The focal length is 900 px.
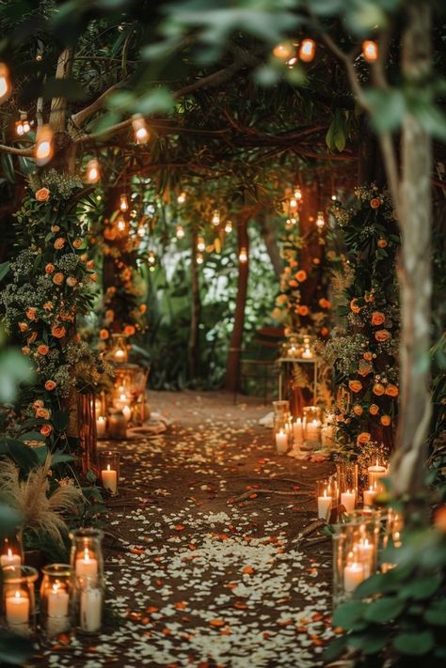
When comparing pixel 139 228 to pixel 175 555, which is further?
pixel 139 228

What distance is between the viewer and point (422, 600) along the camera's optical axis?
2967 millimetres

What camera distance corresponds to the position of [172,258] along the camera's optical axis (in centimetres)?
1232

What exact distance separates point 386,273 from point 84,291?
1956mm

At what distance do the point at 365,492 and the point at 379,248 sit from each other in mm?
1659

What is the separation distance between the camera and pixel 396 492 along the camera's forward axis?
2770 millimetres

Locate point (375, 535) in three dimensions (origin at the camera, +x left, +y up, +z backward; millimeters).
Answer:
(-628, -831, -3709)

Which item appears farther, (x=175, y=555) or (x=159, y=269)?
(x=159, y=269)

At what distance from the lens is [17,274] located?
216 inches

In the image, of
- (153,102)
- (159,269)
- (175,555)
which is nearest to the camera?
(153,102)

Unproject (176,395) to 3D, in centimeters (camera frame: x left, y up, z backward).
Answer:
(56, -74, -1085)

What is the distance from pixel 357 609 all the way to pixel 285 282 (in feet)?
18.9

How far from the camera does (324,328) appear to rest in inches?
333

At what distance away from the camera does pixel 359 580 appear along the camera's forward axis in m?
3.67

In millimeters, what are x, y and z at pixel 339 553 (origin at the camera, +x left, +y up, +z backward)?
(-481, -911, -3734)

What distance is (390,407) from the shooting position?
5922 millimetres

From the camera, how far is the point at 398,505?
9.37ft

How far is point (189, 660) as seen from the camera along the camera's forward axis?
3.44m

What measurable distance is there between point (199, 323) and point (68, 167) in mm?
6240

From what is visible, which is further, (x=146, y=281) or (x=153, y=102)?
(x=146, y=281)

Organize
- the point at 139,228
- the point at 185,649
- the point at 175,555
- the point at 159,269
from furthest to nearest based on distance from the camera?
1. the point at 159,269
2. the point at 139,228
3. the point at 175,555
4. the point at 185,649

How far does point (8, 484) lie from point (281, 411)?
3.46 metres

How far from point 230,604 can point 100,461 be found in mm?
1977
